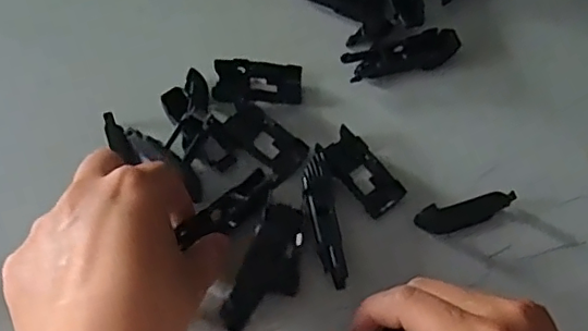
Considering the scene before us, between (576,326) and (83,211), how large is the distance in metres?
0.255

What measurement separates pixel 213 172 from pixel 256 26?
0.113 m

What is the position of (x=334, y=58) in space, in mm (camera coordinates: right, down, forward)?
(26, -67, 391)

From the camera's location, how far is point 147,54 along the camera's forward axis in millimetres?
411

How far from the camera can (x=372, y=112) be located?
377 millimetres

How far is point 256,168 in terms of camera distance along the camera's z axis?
1.156ft

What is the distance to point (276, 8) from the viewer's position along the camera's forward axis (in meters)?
0.410

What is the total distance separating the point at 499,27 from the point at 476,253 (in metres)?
0.168

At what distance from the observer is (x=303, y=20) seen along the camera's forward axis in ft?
1.330

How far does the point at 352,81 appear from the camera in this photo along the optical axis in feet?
1.252

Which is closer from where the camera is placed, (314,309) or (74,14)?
(314,309)

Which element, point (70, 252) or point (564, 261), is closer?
point (70, 252)

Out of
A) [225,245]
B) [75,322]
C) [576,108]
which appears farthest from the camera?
[576,108]

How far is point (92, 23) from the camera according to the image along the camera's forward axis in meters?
0.427

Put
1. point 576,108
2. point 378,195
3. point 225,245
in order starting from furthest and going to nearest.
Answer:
point 576,108
point 378,195
point 225,245

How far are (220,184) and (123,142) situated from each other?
0.058 m

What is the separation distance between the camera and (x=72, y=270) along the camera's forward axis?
232 millimetres

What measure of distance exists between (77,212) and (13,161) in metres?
0.147

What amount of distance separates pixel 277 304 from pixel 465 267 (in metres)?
0.103

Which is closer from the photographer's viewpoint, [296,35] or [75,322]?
[75,322]

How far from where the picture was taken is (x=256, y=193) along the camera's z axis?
1.096 ft

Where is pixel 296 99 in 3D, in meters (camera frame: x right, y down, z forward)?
(0.002, -0.040, 0.379)

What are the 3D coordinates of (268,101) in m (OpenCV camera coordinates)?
(-0.015, -0.039, 0.376)
